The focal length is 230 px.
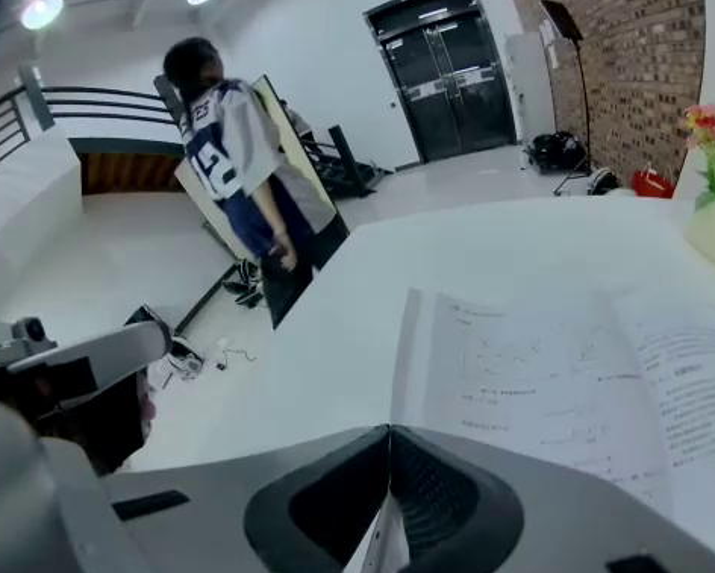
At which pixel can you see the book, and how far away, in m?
[588, 381], 0.114 m

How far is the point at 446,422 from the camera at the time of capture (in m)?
0.152

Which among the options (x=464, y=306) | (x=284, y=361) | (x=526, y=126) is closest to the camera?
(x=464, y=306)

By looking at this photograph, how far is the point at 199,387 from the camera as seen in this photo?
1.914 m

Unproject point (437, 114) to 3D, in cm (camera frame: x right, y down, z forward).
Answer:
(139.7, -337.1, 377.6)

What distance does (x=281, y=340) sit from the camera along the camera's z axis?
0.342 m

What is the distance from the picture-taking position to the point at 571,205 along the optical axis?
0.919 feet

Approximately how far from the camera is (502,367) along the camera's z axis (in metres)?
0.163

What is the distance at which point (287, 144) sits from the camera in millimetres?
1916

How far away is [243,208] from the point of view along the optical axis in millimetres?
784

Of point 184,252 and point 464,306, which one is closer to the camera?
point 464,306

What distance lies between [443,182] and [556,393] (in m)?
3.540

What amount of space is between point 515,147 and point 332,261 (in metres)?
4.731

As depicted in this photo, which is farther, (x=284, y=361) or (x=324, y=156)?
(x=324, y=156)

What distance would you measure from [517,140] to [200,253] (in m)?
6.123

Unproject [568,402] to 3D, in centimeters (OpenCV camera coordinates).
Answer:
(15.5, 8.3, 11.3)

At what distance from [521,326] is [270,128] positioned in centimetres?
87.0

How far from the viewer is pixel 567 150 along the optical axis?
5.892ft
